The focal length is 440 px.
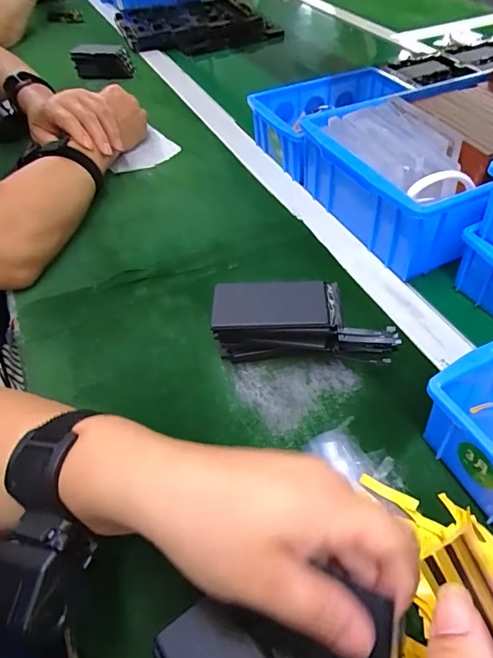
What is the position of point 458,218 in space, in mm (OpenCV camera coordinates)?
(180, -94, 363)

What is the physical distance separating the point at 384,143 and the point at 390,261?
116 millimetres

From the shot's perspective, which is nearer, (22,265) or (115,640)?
(115,640)

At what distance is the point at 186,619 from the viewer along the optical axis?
8.99 inches

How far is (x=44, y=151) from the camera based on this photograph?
0.50m

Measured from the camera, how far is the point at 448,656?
0.12m

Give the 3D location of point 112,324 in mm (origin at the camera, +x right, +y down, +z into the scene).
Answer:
(-116, -4, 393)

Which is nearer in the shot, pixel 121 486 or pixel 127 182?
pixel 121 486

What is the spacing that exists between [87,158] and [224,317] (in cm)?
31.6

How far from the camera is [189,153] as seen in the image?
61.1cm

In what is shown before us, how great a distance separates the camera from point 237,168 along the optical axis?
1.877 ft

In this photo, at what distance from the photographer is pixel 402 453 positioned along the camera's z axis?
0.29 metres

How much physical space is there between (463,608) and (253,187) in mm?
489

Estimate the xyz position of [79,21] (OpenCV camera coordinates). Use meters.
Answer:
(-0.393, -0.730, 1.085)

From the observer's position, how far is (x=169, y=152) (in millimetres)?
606

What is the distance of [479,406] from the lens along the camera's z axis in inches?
11.97

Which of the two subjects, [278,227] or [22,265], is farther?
[278,227]

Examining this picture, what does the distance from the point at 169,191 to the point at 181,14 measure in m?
0.66

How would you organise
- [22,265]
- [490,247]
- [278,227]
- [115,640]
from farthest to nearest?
[278,227], [22,265], [490,247], [115,640]

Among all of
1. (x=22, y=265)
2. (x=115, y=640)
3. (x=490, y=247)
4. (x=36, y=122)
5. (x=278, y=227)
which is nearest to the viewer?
(x=115, y=640)

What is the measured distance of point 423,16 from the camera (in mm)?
1019

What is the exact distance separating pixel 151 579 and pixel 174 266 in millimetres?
279

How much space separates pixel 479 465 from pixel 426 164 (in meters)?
0.30
